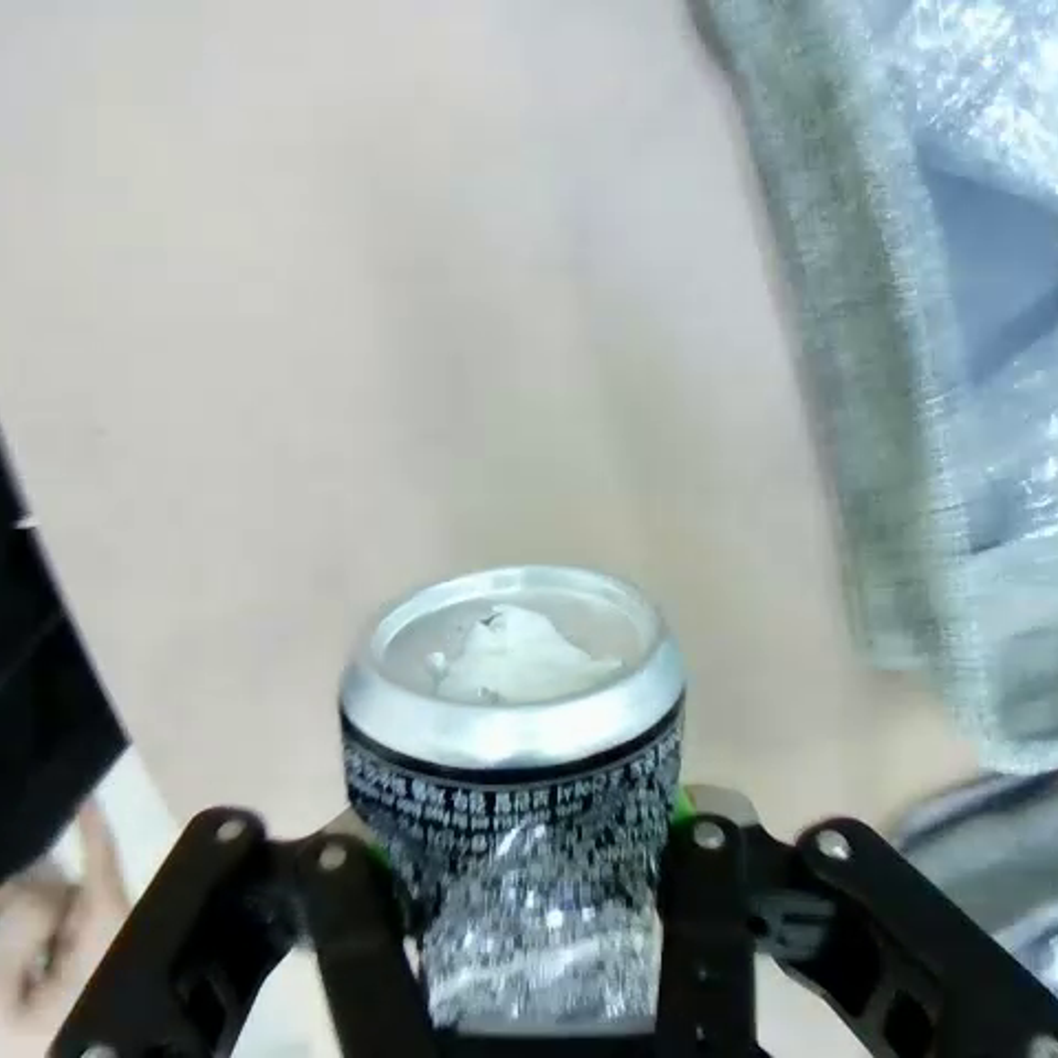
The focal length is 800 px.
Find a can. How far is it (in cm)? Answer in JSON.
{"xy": [512, 695], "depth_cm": 10.4}
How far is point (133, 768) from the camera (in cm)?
32.2
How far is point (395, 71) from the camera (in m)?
0.215
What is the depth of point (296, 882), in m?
0.101
